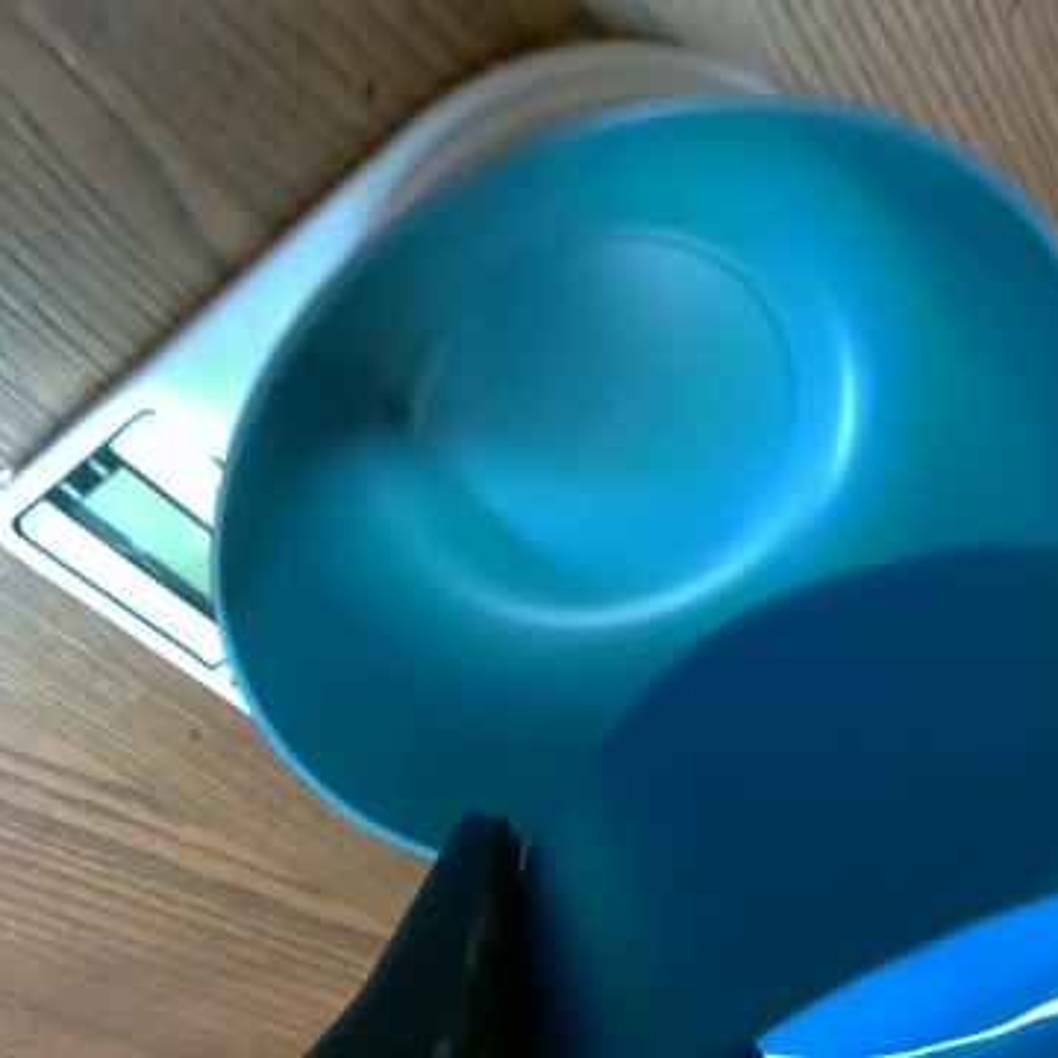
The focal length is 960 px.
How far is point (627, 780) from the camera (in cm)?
8.0
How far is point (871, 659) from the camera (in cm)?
7.7
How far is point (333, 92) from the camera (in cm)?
21.5
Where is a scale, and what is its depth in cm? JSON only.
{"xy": [101, 512], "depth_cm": 23.9}
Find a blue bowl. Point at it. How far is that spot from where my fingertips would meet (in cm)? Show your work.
Where the fingertips would meet: pixel (550, 869), depth ≈ 9.5 cm
Blue bowl: pixel (695, 371), depth ≈ 23.5 cm
Ahead = object depth - fingertip depth = 23.5 - 9.5 = 14.0 cm
Right of the fingertips ≈ 3.4 cm
Down from the fingertips ≈ -7.3 cm
Distance = sqrt(ahead^2 + right^2 + down^2) = sqrt(14.0^2 + 3.4^2 + (-7.3)^2) = 16.2 cm
